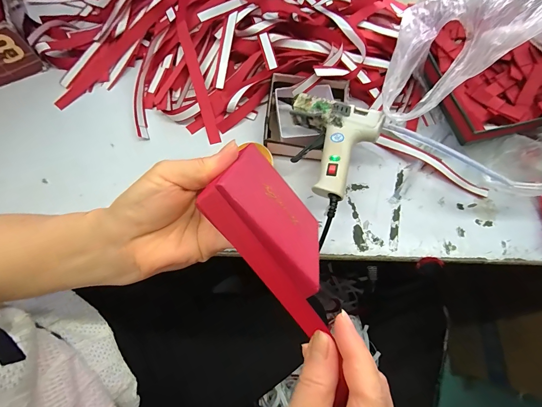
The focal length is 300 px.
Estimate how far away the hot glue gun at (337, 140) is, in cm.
34.7
